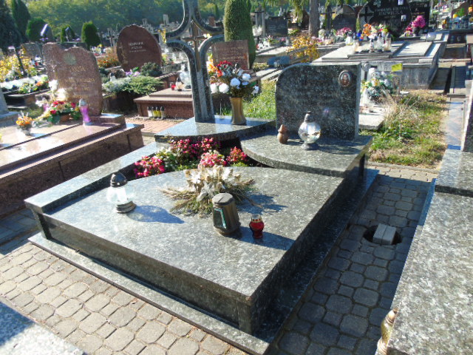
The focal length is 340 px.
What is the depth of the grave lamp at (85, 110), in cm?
432.6
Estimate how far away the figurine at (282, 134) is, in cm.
320.9
